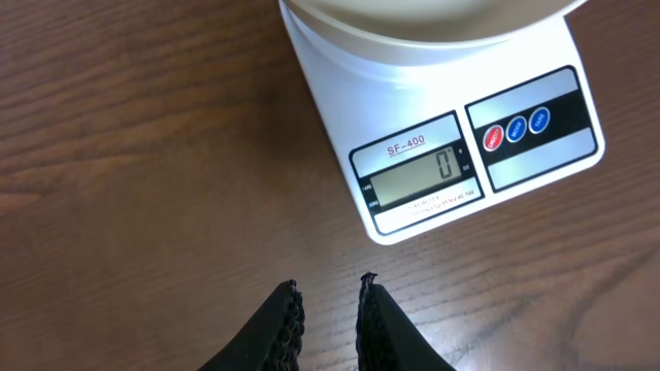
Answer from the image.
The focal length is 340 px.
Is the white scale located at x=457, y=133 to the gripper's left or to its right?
Confirmed: right.
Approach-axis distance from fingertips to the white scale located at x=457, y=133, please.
Around 4.7 inches to go.
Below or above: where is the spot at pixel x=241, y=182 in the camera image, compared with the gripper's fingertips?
In the camera image, the spot at pixel x=241, y=182 is above the gripper's fingertips.
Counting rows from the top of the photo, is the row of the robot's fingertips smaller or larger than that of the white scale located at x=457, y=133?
The row number is larger for the robot's fingertips.
